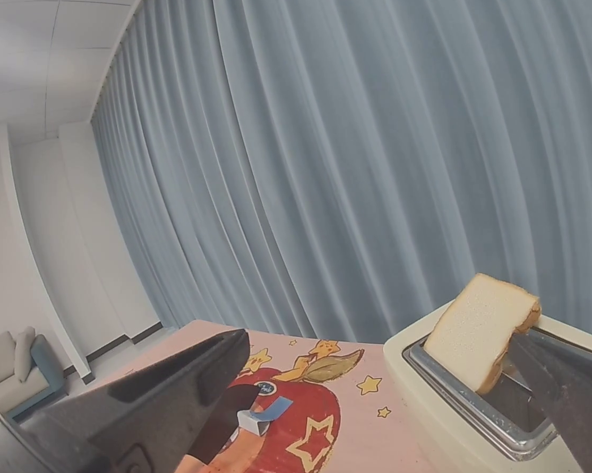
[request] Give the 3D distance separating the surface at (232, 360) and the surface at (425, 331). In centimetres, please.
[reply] 20.4 cm
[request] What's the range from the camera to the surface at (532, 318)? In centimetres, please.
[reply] 15.1 cm
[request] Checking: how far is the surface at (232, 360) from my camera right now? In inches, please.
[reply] 3.8 in
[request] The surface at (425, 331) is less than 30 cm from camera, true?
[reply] yes
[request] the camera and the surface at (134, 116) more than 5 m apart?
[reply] no
